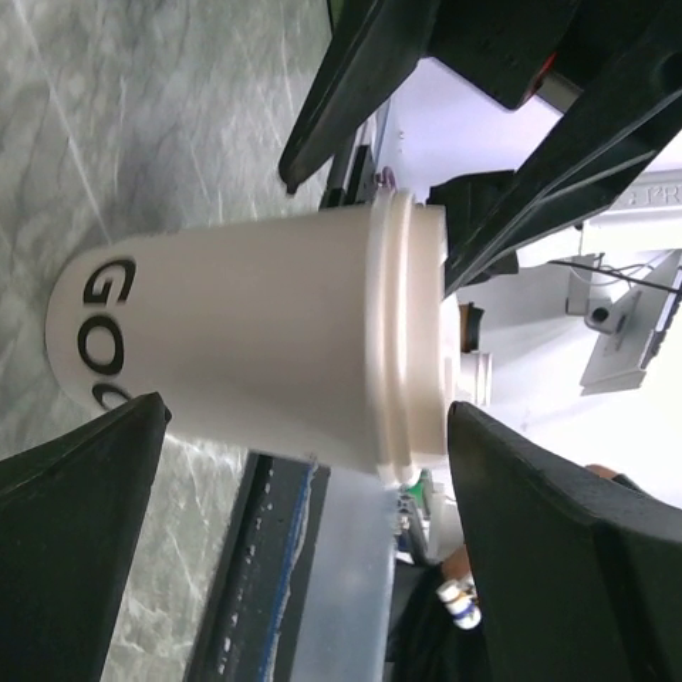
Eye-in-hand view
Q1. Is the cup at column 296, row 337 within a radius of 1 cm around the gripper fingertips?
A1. no

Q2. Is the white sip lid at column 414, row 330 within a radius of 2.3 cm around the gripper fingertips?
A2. no

